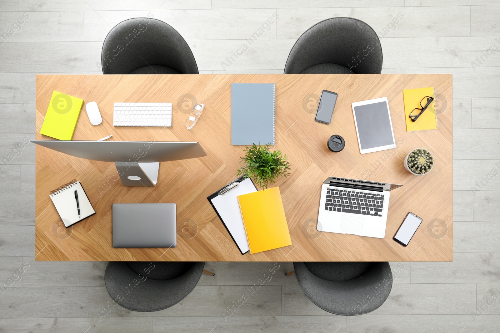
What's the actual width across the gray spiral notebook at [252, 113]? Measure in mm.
208 millimeters
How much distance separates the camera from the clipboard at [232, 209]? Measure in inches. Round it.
59 inches
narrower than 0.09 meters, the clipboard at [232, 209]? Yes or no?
no
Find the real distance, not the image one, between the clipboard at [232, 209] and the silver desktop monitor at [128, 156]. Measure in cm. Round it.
54 centimeters
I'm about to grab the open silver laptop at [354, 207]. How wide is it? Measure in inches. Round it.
13 inches
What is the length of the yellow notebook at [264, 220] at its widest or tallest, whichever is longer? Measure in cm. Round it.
28 centimeters
